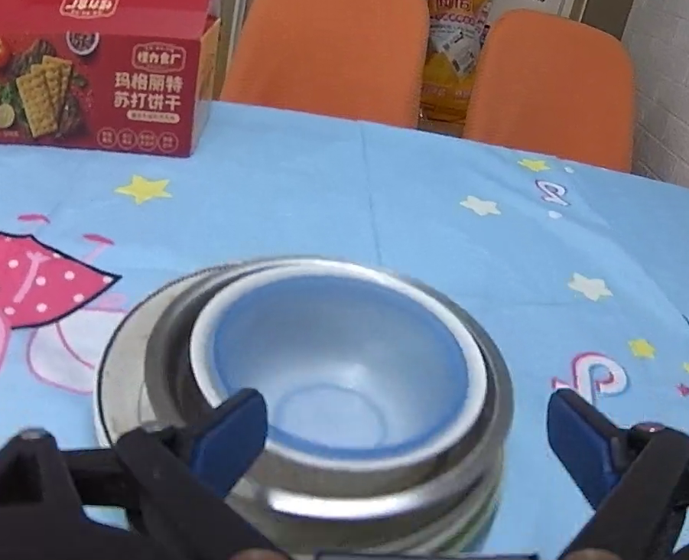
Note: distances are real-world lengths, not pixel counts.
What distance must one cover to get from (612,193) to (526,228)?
196mm

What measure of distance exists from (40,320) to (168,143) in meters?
0.25

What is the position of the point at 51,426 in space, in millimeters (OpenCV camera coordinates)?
(-141, 69, 239)

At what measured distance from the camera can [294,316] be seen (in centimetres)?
26.4

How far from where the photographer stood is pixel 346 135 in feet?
2.00

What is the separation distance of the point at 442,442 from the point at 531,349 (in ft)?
0.59

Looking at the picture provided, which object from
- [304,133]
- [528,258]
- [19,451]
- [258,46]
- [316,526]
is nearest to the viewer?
[19,451]

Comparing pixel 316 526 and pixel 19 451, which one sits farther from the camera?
pixel 316 526

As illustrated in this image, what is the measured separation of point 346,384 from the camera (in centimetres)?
26.8

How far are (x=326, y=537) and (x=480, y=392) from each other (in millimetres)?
84

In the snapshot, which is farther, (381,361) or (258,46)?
(258,46)

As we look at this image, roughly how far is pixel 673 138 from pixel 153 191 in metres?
1.16

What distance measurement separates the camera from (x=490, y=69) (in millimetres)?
1041

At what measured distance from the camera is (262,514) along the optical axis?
0.17m

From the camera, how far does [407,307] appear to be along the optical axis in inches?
10.20

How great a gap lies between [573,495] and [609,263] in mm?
270

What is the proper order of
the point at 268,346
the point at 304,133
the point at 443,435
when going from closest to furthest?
the point at 443,435
the point at 268,346
the point at 304,133

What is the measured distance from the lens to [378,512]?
0.17 m

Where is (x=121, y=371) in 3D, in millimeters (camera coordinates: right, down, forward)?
(-96, 39, 229)

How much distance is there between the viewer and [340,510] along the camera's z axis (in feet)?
0.56

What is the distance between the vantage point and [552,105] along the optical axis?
3.480 ft

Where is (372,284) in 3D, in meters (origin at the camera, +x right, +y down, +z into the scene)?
(0.013, 0.002, 0.265)
